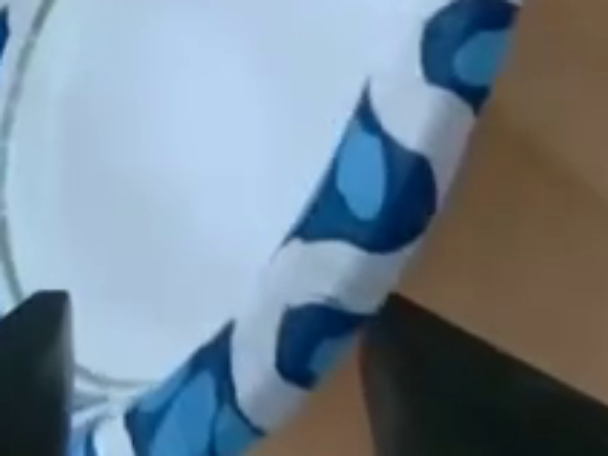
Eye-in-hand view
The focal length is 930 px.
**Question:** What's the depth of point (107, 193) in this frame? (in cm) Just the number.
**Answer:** 18.6

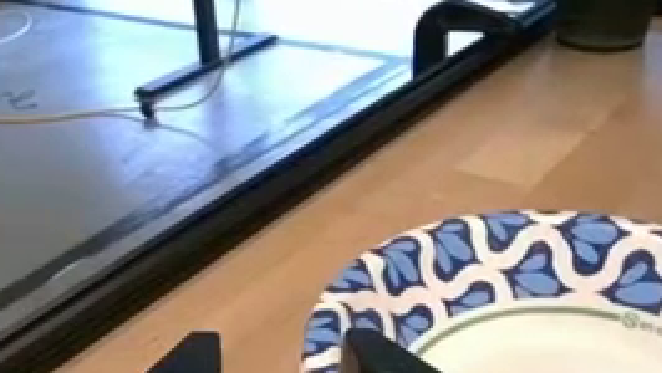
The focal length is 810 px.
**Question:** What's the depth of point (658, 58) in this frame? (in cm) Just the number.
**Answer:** 63.4

